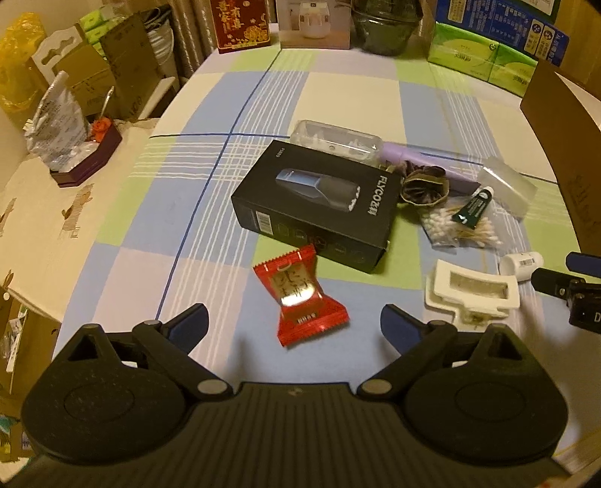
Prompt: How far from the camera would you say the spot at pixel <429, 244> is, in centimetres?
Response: About 24.2 centimetres.

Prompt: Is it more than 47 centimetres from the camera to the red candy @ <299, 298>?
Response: No.

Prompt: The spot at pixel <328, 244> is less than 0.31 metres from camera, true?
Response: Yes.

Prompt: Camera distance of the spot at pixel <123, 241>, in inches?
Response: About 10.3 inches.

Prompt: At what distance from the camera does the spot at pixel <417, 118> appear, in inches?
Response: 13.2 inches.

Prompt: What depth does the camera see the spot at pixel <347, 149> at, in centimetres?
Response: That's 24.0 centimetres.

